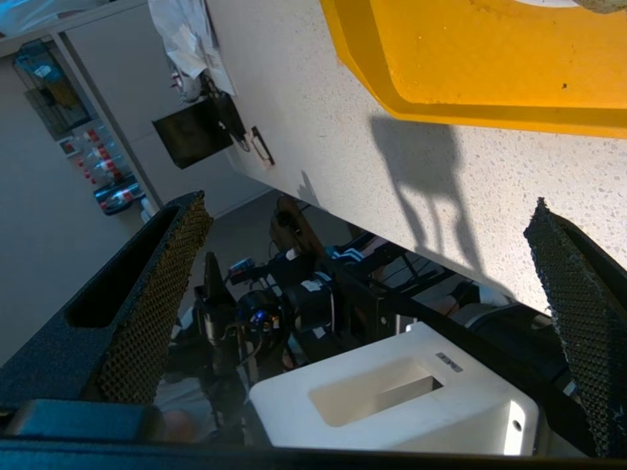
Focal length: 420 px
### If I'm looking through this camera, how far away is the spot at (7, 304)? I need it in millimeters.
2147mm

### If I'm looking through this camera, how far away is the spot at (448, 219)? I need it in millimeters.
419mm

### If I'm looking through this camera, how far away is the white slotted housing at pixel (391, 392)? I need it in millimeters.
479mm

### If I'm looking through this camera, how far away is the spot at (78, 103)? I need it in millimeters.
2001mm

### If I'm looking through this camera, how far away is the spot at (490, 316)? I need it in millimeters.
583mm

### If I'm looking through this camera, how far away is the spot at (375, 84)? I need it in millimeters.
386mm

